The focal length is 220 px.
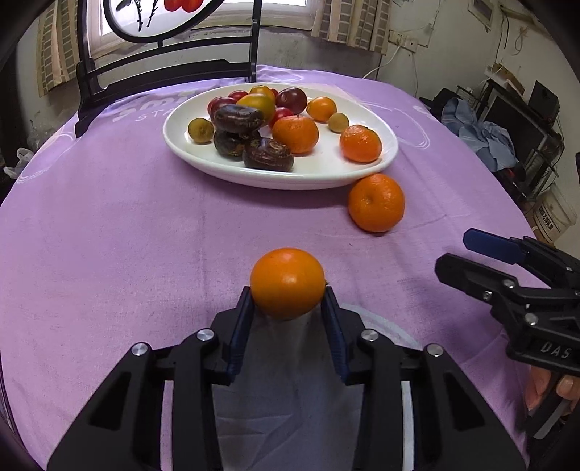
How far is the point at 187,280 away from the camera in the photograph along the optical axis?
0.127 meters

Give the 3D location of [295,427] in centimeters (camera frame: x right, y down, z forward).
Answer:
(0.5, 9.9, 8.5)

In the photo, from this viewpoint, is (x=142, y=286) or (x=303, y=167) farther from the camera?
(x=303, y=167)

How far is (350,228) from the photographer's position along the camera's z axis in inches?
6.58

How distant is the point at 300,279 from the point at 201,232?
8.5 cm

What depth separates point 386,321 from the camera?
126 mm

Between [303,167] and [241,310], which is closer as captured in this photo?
[241,310]

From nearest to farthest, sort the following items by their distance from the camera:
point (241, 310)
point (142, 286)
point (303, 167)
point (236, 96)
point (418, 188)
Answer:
point (241, 310)
point (142, 286)
point (303, 167)
point (418, 188)
point (236, 96)

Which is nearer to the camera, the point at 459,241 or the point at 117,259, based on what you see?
the point at 117,259

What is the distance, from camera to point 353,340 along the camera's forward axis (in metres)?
0.076

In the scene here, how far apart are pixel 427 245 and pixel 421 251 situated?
0.013 metres

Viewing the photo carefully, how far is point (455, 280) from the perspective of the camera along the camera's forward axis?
97 mm

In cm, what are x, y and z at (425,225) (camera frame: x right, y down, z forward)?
(13.2, -1.2, 18.2)

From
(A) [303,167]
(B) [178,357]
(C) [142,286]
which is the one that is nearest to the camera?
(B) [178,357]

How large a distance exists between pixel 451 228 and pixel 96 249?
12.84 inches

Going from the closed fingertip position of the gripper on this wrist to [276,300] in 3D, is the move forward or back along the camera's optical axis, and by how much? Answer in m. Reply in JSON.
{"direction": "back", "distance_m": 0.030}

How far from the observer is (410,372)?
6.2 centimetres

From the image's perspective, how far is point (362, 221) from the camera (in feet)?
0.510

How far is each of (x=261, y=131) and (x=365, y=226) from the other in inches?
6.22

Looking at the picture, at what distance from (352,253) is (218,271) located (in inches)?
3.62

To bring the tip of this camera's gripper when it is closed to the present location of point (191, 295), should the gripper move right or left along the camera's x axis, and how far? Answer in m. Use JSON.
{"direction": "left", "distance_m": 0.057}

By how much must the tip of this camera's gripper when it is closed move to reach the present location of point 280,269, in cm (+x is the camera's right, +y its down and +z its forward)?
(-0.3, -2.1, -2.7)

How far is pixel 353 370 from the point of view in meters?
0.063

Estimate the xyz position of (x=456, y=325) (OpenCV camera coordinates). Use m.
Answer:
(0.130, 0.067, 0.125)

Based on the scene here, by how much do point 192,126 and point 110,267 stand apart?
150mm

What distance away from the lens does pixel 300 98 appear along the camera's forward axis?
0.243m

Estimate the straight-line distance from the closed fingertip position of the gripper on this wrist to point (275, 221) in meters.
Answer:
0.057
